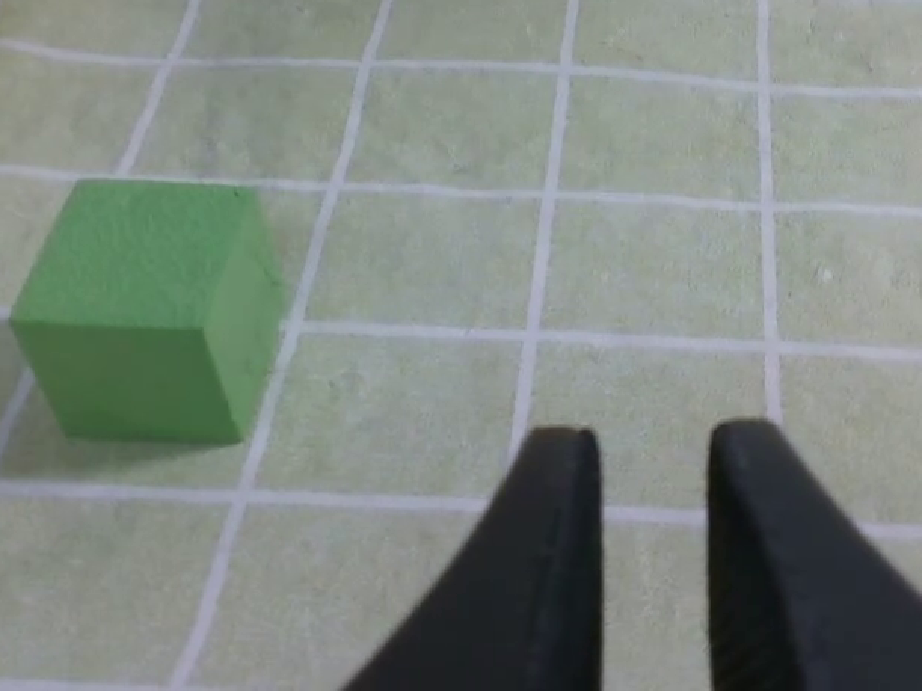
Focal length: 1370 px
How much is the width of the green cube at (148, 308), in m? Digits only. Answer: 0.052
